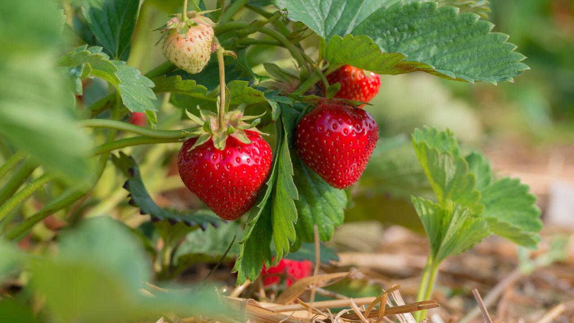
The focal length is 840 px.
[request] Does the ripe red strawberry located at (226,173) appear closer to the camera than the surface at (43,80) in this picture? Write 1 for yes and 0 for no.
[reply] 0
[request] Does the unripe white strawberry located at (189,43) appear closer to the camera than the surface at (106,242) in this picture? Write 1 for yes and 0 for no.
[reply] 0
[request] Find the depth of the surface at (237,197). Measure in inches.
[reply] about 12.5in
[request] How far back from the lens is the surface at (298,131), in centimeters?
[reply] about 33.3cm
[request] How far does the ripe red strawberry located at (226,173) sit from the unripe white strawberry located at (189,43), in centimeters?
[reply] about 5.0cm
